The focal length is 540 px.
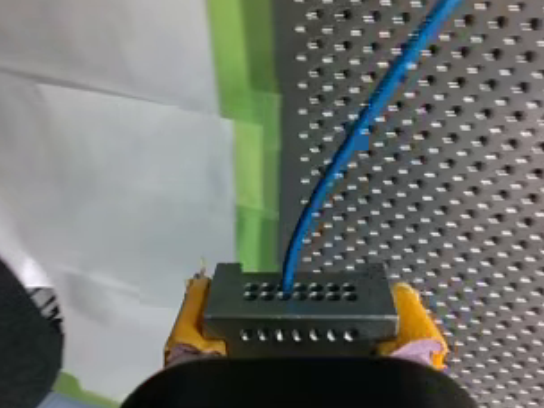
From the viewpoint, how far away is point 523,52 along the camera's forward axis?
1.133 ft

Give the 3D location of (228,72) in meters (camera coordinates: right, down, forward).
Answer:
(-0.034, -0.102, 0.425)

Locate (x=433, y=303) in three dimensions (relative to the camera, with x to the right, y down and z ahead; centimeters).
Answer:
(14.1, 8.6, 46.1)

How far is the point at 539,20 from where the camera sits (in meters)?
0.33

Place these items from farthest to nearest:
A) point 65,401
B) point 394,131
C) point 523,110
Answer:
point 65,401 > point 394,131 > point 523,110

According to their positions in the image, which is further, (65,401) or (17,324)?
(65,401)

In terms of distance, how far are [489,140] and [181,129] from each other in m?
0.25

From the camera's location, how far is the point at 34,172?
57.5 cm

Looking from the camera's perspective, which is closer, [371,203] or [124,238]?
[371,203]

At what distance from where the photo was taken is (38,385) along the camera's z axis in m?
0.70

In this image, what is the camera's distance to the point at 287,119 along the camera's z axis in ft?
1.40

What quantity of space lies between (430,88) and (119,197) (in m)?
0.32

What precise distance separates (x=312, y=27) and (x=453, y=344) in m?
0.30

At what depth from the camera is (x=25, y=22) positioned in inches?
18.94

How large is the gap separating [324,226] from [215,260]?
129 mm

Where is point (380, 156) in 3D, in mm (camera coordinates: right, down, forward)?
(83, -37, 413)

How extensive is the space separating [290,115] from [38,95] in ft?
0.81

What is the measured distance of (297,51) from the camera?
0.40m

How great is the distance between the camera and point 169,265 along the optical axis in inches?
22.40

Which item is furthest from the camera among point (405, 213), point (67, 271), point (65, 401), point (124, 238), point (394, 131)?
point (65, 401)

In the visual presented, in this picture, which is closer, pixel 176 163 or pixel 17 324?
pixel 176 163

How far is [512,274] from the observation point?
0.42 metres

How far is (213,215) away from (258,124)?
110 millimetres
